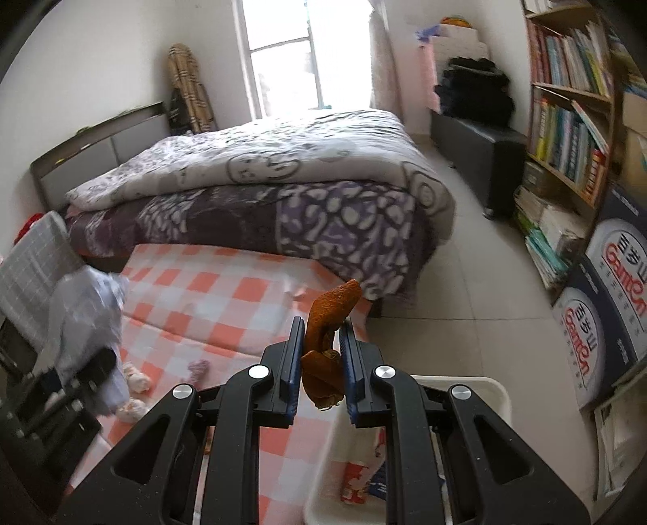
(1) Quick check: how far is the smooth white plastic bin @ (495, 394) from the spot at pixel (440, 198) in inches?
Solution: Around 16.5 inches
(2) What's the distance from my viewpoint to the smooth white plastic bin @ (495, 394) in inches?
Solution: Around 9.1 inches
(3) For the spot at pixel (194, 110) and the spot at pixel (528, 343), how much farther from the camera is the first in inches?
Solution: Around 56.7 inches
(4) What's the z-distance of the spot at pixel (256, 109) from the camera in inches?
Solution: Around 86.2 inches
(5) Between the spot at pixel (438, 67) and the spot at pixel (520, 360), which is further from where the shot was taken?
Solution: The spot at pixel (438, 67)
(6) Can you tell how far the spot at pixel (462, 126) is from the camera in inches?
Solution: Around 40.9 inches
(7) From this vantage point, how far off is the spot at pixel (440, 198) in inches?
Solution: Around 19.8 inches
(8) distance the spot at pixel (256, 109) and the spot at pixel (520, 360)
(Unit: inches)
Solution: Around 111.8 inches
